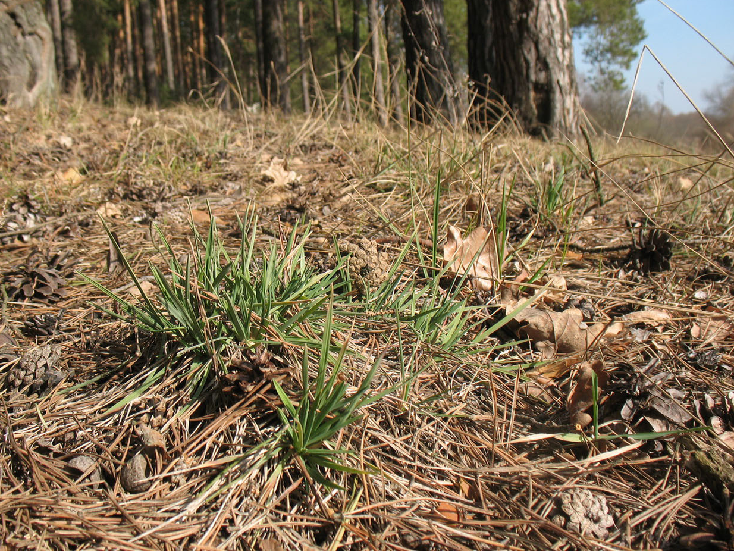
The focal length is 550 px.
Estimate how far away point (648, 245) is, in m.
0.504
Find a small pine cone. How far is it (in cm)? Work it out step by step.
Position in the image: (365, 263)
Edge pixels: (351, 241), (379, 285)
Span in the image = sqrt((379 - 351)**2 + (285 - 241)**2) = 52 px
True span ~ 4.0 cm
Depth = focal length * true span / span in the image = 550 * 4.0 / 52 = 42.3 cm
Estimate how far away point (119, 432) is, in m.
0.343
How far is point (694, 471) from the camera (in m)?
0.319
